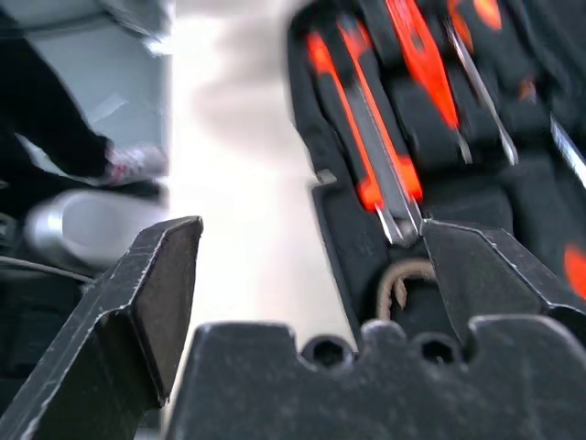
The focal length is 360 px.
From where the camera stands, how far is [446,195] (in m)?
0.168

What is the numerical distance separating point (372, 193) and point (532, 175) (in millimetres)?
71

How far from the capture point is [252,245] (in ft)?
0.644

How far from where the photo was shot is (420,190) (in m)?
0.171

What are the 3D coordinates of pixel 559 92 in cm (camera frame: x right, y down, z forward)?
(12.9, -6.0, 17.0)

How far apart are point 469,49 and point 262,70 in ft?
0.415

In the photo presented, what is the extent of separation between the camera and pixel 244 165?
21.8 cm

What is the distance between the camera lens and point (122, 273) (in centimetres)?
6.5

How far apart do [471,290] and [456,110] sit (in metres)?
0.132

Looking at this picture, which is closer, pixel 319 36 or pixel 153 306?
pixel 153 306

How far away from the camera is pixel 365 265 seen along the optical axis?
0.523ft

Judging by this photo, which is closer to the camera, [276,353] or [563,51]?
[276,353]

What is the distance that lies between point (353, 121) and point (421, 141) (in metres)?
0.037

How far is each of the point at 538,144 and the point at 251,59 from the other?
182 mm

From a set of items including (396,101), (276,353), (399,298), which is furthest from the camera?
(396,101)

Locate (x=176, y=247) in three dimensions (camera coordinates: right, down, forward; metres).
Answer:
(-0.025, 0.007, 0.081)

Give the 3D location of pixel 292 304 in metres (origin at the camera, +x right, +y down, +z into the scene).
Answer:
(0.002, 0.042, 0.179)

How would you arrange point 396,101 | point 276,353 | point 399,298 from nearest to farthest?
point 276,353 < point 399,298 < point 396,101

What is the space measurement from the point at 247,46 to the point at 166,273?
0.228 meters

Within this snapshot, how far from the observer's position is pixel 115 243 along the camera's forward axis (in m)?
0.379

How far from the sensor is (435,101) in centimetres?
18.6

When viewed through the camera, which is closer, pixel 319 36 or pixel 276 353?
pixel 276 353

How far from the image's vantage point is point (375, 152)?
18.2cm
